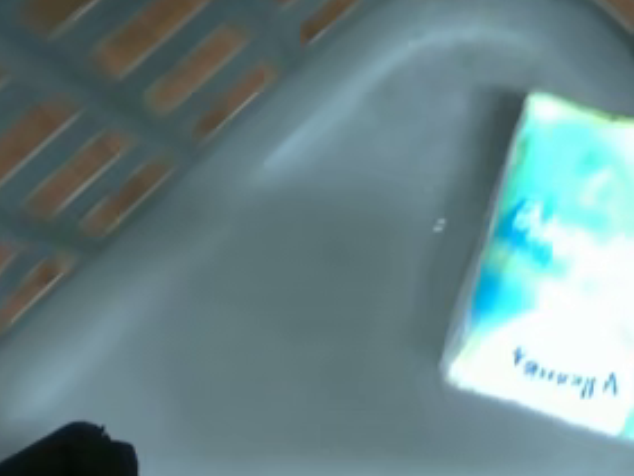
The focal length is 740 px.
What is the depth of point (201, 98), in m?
0.173
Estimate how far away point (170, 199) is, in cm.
19.9
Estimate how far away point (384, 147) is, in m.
0.209
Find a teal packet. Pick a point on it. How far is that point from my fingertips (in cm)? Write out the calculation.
Where the fingertips would meet: pixel (403, 471), depth ≈ 9.5 cm
Teal packet: pixel (612, 177), depth ≈ 17.8 cm
Ahead = object depth - fingertip depth = 17.8 - 9.5 = 8.3 cm
Right of the fingertips ≈ 5.0 cm
Down from the fingertips ≈ -4.2 cm
Total distance = √(ahead² + right² + down²) = √(8.3² + 5.0² + (-4.2)²) = 10.6 cm
